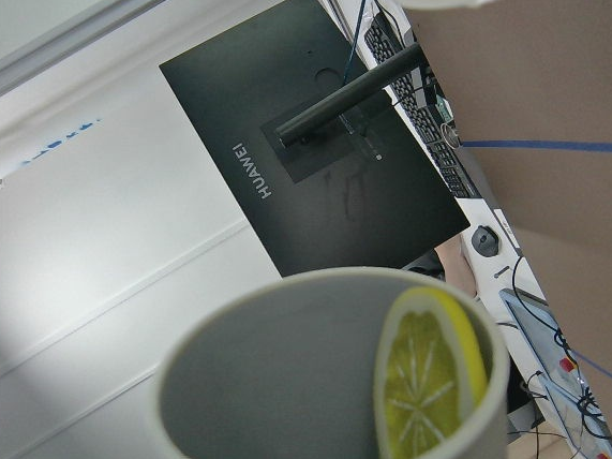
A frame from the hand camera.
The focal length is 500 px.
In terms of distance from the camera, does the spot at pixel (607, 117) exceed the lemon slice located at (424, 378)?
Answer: yes
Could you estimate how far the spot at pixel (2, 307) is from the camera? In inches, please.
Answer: 100.5
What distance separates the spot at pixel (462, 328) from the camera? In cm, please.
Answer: 13.4
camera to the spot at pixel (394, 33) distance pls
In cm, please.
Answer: 99.5
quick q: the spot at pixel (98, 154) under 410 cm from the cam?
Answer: yes
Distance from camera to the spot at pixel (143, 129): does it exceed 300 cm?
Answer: no
